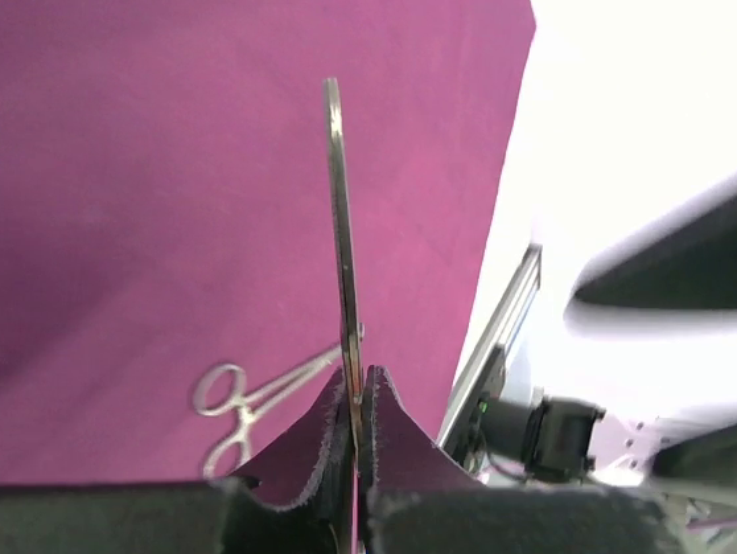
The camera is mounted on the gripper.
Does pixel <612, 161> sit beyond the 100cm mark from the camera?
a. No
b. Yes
a. No
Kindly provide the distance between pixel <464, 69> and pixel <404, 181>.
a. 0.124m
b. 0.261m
a. 0.124m
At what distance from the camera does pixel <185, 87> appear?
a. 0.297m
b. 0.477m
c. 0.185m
c. 0.185m
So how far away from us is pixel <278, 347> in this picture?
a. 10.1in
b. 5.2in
a. 10.1in
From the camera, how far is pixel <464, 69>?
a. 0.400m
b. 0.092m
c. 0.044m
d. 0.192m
a. 0.400m
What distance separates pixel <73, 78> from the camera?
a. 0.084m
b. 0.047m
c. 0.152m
c. 0.152m
